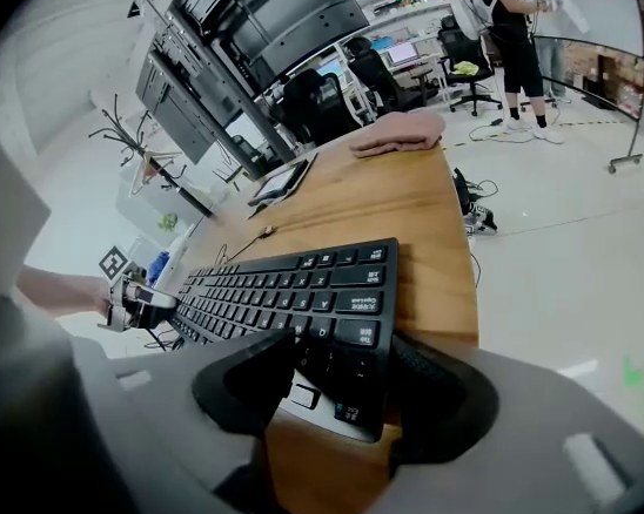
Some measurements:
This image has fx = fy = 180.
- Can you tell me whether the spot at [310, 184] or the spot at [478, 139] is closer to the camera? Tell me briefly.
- The spot at [310, 184] is in front.
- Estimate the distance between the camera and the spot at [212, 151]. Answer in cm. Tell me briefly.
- The spot at [212, 151] sits about 178.1 cm away.
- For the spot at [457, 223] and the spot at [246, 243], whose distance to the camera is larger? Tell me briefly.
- The spot at [246, 243], it's more distant.
